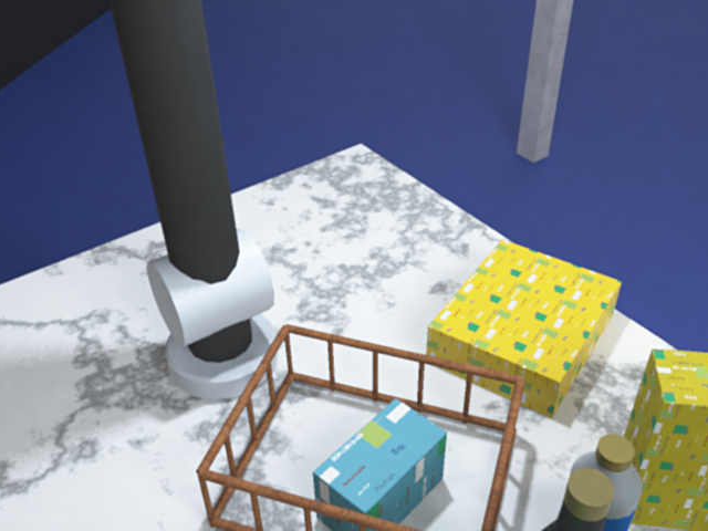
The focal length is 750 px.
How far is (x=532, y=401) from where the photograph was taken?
838 millimetres

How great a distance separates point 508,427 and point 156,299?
412 millimetres

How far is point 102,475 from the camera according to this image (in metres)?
0.792

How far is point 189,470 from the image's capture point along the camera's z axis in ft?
2.603

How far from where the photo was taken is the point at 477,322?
87.3 centimetres

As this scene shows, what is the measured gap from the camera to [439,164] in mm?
2939

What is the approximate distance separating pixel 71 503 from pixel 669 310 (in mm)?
1944

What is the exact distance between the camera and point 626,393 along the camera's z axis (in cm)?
86.3

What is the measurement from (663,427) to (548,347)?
0.207 metres

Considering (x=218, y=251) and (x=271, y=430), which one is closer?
(x=218, y=251)

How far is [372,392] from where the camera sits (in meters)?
0.858

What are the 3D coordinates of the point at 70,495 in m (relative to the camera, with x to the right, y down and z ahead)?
(-0.290, 0.235, 0.773)

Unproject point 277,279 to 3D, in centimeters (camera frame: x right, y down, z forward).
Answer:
(-10.5, 1.9, 103.5)

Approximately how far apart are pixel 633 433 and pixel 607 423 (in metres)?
0.119

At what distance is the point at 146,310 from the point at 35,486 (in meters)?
0.275

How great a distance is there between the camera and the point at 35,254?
8.322 ft

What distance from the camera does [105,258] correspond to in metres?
1.079

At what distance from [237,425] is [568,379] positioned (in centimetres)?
37.1

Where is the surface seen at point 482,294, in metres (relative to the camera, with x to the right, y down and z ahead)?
(0.156, 0.035, 0.910)

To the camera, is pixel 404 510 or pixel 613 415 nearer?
pixel 404 510
